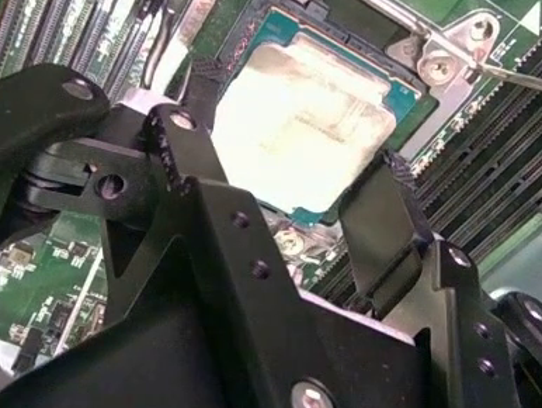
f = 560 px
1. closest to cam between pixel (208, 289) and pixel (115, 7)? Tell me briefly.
Should be pixel (208, 289).
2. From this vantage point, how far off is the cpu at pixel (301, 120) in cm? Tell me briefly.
15 cm, roughly.
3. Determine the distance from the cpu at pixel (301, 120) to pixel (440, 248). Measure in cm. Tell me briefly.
~5 cm
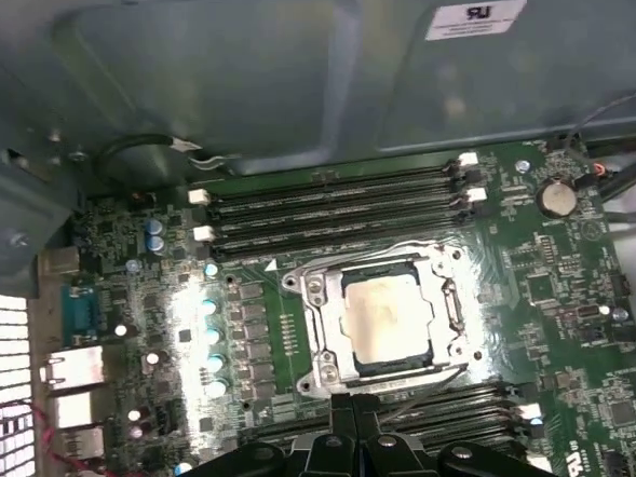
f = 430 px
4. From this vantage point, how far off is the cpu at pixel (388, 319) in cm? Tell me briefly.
22 cm, roughly.
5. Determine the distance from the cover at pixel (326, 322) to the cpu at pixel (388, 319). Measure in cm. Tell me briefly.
~3 cm
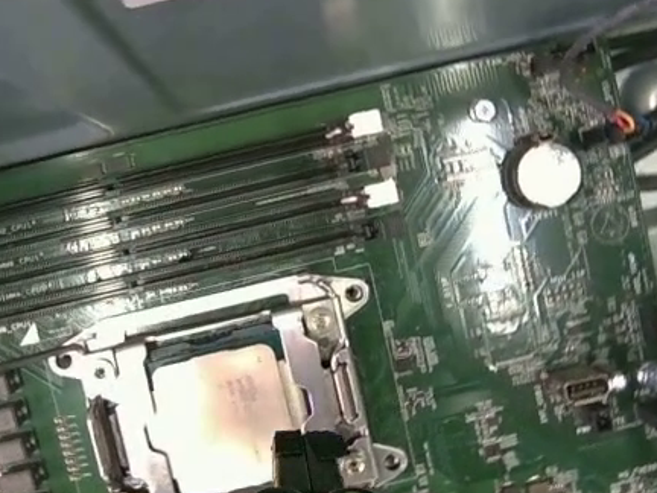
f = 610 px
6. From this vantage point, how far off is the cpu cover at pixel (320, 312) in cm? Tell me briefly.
19 cm, roughly.
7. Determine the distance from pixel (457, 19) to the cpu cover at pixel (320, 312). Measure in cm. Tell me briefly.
~9 cm
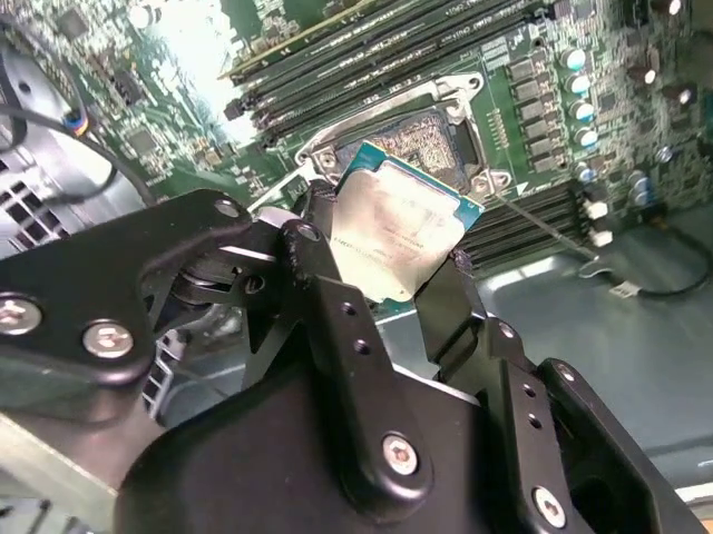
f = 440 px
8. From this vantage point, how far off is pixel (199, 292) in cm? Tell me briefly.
10 cm, roughly.
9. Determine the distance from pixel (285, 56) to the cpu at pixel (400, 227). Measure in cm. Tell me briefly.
~12 cm
